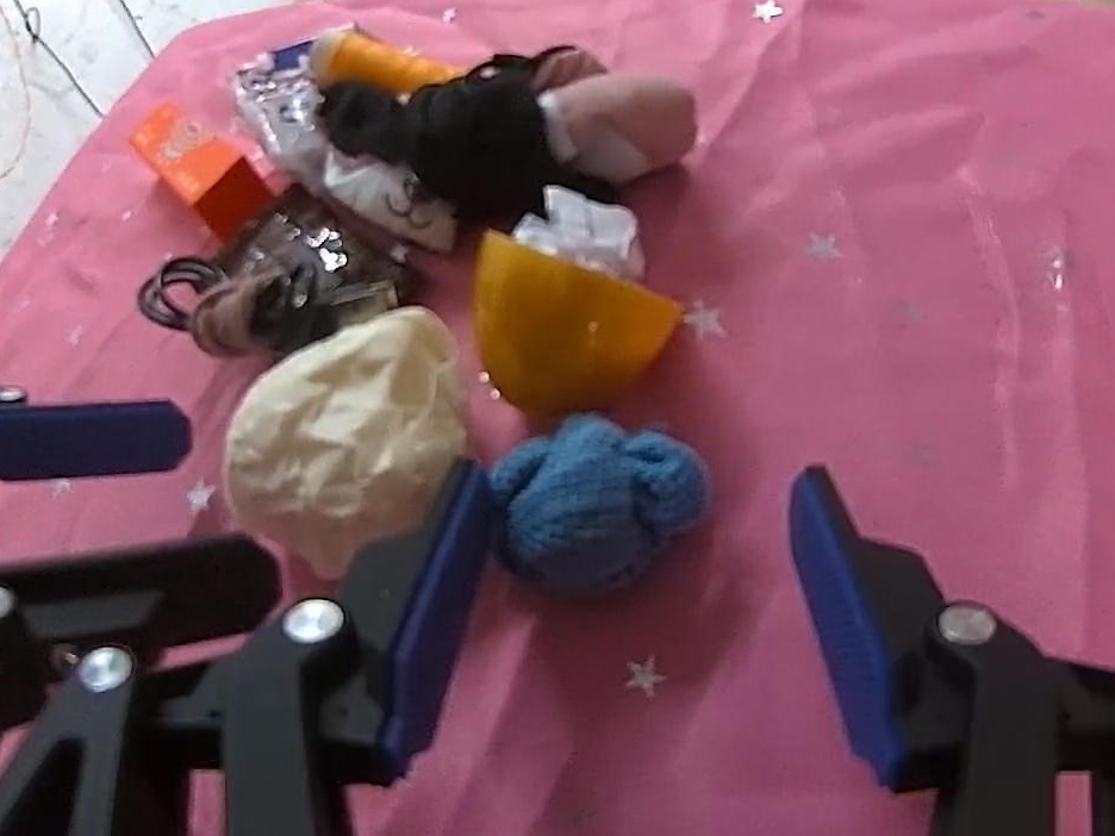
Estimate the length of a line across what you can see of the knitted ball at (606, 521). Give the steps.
Real size ≈ 3.1 cm
Opposite edges: (557, 426), (636, 580)
Size in pixels = √((636 - 557)² + (580 - 426)²) = 173 px
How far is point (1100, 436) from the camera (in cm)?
12.7
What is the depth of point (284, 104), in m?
0.20
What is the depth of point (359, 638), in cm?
7.7
